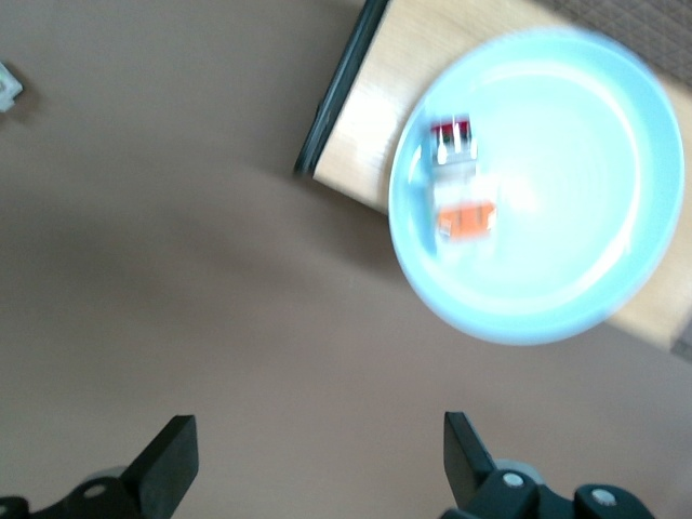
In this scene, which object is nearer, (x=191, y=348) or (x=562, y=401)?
(x=191, y=348)

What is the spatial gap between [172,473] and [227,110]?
0.35m

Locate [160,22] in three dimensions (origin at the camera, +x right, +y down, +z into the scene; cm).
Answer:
(-17.2, -22.1, 37.8)

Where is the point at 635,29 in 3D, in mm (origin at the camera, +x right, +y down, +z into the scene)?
(277, -227, 402)

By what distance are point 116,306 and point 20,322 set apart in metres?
0.10

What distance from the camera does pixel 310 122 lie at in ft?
1.33

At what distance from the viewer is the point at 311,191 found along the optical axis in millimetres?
422

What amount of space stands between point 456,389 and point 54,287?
17.67 inches

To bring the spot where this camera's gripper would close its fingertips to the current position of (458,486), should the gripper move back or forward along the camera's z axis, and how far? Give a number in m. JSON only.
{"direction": "back", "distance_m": 0.035}

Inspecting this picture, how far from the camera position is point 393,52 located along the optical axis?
0.25 meters

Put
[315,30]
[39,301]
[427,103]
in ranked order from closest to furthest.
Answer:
[427,103]
[315,30]
[39,301]

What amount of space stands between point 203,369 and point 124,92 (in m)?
0.29

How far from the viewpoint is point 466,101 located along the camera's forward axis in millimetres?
250

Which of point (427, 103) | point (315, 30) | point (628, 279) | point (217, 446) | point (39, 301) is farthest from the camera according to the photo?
point (217, 446)

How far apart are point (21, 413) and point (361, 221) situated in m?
0.43

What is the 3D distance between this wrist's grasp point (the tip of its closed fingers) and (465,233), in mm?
136

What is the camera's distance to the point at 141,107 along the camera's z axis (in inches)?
15.52

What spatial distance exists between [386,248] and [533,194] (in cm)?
19.0

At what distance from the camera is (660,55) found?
0.41 metres

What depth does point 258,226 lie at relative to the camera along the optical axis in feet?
1.40

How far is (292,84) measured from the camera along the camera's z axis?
39.7cm

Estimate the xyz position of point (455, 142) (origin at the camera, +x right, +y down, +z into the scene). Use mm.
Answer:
(61, -70, 239)

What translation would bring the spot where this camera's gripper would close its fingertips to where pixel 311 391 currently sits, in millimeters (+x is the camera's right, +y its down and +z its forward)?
(-32, 82, 309)

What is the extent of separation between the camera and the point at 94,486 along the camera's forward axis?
10.3 centimetres

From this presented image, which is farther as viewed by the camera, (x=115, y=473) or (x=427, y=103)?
(x=115, y=473)

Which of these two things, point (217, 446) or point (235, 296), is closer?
point (235, 296)

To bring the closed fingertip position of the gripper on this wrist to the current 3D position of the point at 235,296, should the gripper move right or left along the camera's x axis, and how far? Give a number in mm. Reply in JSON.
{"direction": "left", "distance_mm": 110}
